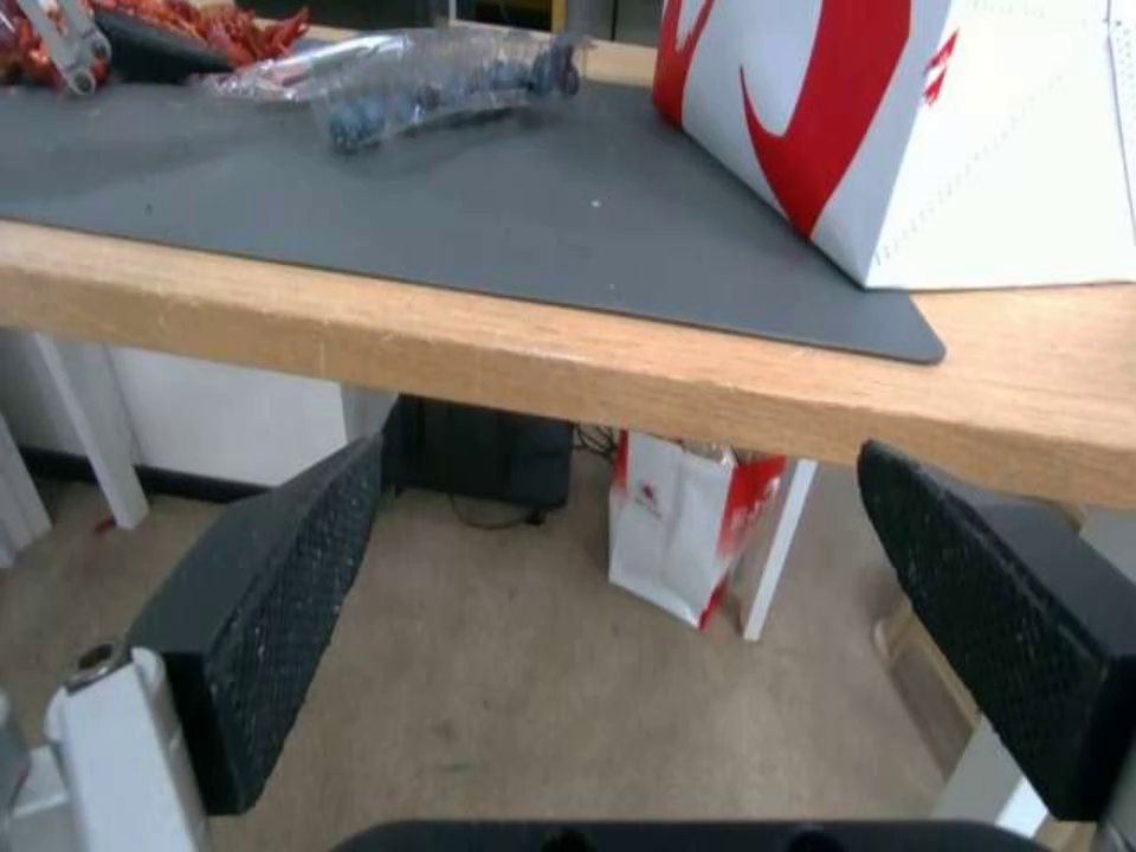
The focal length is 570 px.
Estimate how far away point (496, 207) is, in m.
0.31
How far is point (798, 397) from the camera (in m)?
0.22
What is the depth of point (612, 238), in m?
0.30
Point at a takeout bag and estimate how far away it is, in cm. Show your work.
Pixel: (684, 507)
Opposite edges: (609, 516), (748, 543)
Apparent span = √((748 - 609)² + (543 - 516)²) = 142 px
True span ≈ 26.8 cm
Depth = focal length · true span / apparent span = 570 · 26.8 / 142 = 107.6 cm
